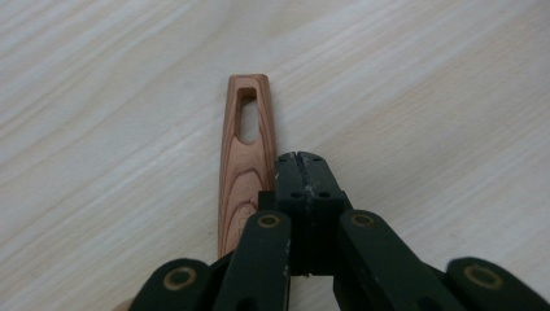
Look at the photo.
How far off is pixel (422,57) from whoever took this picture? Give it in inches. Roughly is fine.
5 inches.
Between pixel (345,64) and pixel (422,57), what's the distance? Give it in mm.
34 millimetres.
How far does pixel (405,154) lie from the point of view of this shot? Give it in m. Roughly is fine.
0.12 metres.
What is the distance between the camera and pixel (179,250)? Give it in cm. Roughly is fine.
12 centimetres.
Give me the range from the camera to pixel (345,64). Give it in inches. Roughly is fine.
5 inches.
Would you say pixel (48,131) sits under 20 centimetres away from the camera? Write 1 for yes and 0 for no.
1
